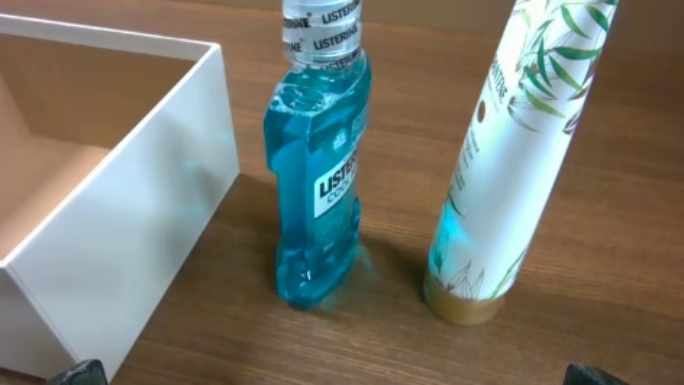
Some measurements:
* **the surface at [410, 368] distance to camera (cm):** 24.8
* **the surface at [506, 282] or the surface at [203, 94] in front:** surface at [506, 282]
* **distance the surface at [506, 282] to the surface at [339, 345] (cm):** 9.6
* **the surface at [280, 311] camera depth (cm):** 27.2
